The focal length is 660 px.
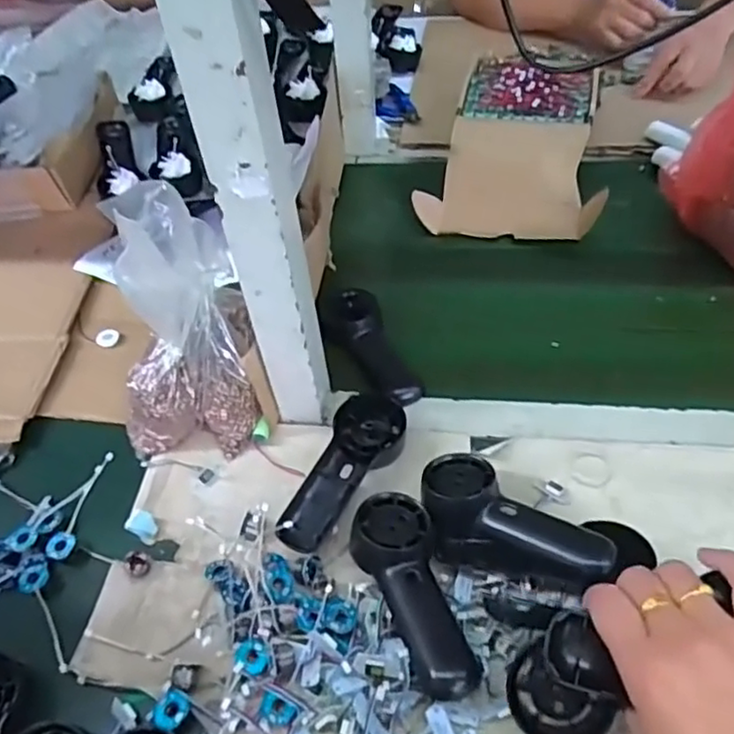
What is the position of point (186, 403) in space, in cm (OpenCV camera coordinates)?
(-15.4, 3.1, 56.1)

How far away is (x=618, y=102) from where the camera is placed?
0.912 m

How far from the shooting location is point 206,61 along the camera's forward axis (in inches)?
13.83

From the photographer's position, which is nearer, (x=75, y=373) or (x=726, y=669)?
(x=726, y=669)

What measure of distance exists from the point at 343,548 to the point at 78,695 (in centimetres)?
21.0

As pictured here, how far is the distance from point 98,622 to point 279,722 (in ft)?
0.523

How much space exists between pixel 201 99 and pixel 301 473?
298 millimetres

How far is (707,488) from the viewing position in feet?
1.730

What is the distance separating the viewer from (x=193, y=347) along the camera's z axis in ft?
1.747

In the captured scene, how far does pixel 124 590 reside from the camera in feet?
1.683

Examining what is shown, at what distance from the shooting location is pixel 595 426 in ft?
1.876

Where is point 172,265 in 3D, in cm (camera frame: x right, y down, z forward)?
(-15.7, -8.2, 53.0)

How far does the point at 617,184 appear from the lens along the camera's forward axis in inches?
30.94

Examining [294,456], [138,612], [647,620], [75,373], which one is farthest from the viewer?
[75,373]

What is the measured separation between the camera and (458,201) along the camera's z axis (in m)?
0.777

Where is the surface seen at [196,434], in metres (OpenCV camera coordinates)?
(-0.156, 0.062, 0.600)

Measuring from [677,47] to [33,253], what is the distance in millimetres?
877

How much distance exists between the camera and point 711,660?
0.333 meters

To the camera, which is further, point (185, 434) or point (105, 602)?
point (185, 434)

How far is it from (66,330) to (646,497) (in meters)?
0.593

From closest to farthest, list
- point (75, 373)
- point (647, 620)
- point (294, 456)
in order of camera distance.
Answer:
1. point (647, 620)
2. point (294, 456)
3. point (75, 373)

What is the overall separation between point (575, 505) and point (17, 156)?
31.24 inches

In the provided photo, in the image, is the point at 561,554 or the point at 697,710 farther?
the point at 561,554
